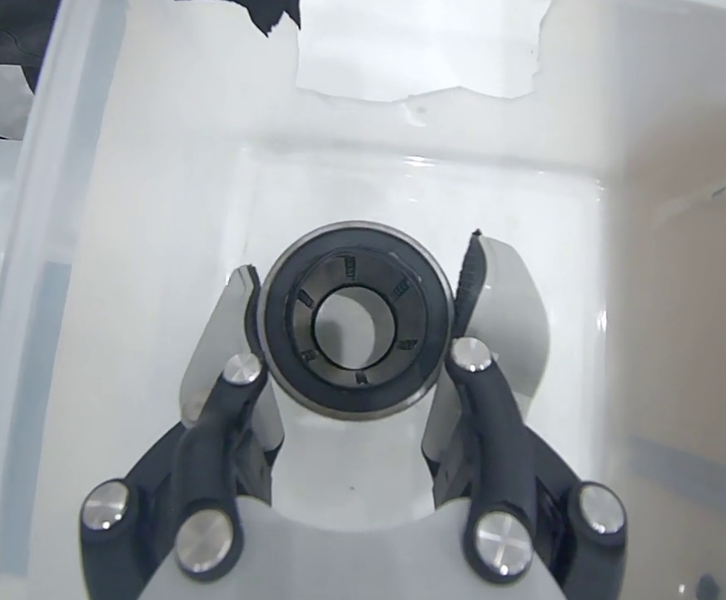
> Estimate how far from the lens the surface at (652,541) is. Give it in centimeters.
Somewhere near 14 cm.
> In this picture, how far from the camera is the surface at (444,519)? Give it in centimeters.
The surface at (444,519) sits about 6 cm away.
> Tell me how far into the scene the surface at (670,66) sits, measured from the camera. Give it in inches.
Roughly 4 in.
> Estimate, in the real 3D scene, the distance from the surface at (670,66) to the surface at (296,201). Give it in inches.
It comes to 6 in.
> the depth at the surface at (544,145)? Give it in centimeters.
About 16 cm.
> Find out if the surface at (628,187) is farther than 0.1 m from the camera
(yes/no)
Yes
